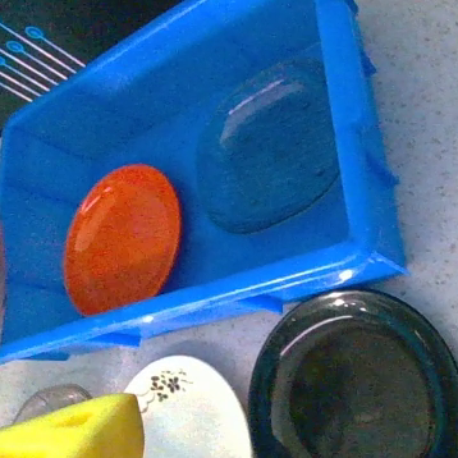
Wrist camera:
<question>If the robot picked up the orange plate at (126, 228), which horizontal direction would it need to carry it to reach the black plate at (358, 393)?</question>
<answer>right</answer>
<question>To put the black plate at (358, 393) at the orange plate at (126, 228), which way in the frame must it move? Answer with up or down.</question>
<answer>up</answer>
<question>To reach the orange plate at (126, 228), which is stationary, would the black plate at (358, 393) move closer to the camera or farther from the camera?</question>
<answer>farther</answer>
